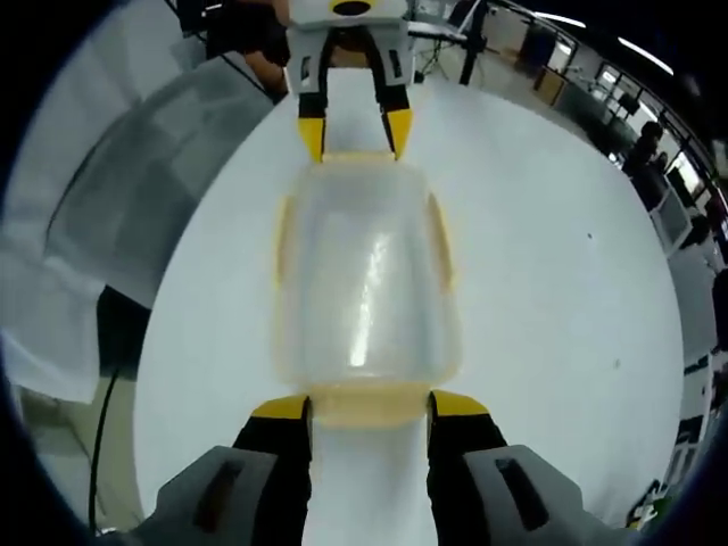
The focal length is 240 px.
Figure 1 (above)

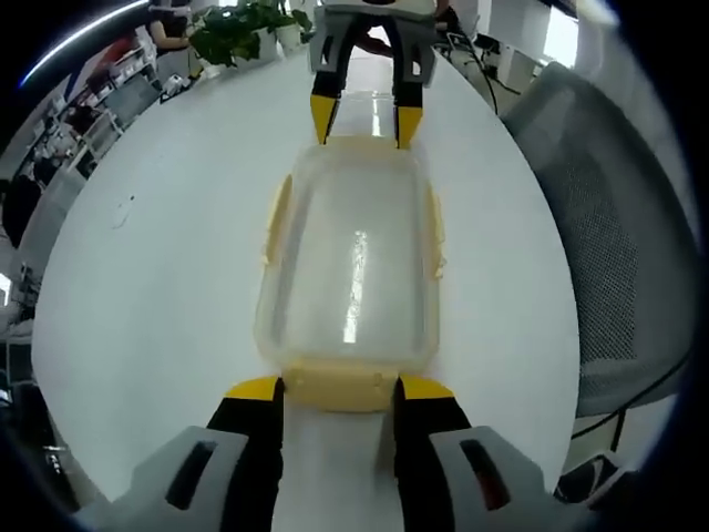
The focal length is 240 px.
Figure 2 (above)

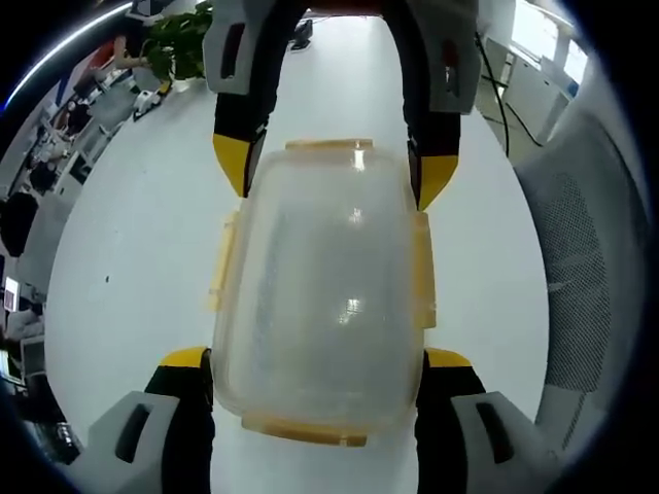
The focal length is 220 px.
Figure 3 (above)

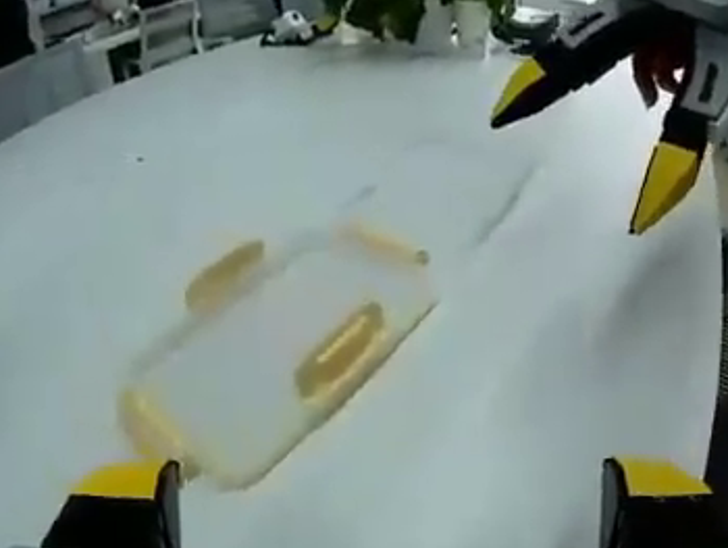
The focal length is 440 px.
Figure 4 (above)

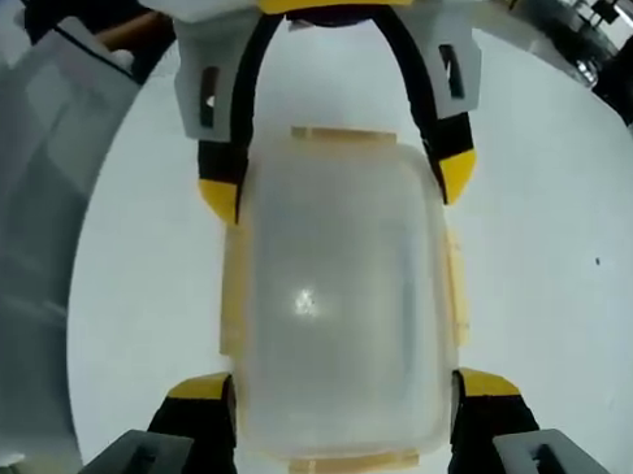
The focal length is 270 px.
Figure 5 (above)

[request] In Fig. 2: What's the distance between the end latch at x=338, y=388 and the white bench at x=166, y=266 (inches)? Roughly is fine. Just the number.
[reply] 8
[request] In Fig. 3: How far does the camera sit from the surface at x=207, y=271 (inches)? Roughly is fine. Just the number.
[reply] 8
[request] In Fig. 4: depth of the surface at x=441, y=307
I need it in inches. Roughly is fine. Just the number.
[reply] 10
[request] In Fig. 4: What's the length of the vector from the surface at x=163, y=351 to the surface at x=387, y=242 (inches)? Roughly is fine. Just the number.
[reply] 6
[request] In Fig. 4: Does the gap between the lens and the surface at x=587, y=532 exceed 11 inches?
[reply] no
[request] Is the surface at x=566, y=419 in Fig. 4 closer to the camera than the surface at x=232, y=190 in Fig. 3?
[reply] yes
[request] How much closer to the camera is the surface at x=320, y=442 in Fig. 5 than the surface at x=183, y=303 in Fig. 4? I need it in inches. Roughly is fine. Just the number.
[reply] 6
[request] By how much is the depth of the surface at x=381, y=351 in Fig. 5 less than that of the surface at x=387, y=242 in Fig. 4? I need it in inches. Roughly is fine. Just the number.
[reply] 6
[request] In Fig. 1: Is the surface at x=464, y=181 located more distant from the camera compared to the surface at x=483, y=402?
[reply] yes
